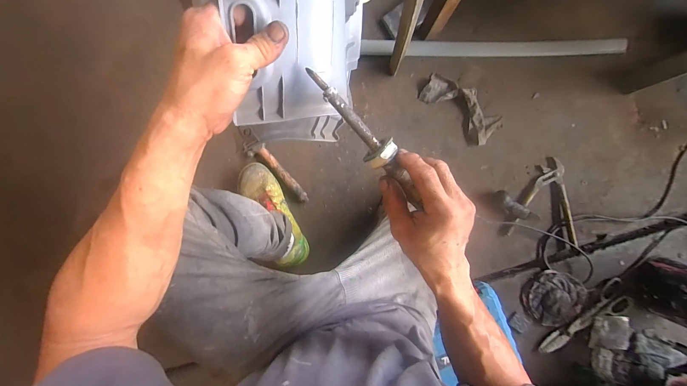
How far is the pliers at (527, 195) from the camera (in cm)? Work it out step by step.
Opposite edges: (556, 158), (500, 234)
Actual size across the view ≈ 24.7 cm
Size in pixels = √((556 - 500)² + (234 - 158)²) = 94 px
Focal length ≈ 300 px
Distance from the camera = focal length · actual size / size in pixels = 300 · 24.7 / 94 = 78.8 cm
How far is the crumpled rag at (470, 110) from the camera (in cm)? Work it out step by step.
Opposite edges: (429, 76), (492, 133)
Actual size across the view ≈ 22.3 cm
Size in pixels = √((492 - 429)² + (133 - 76)²) = 85 px
Distance from the camera = focal length · actual size / size in pixels = 300 · 22.3 / 85 = 78.7 cm
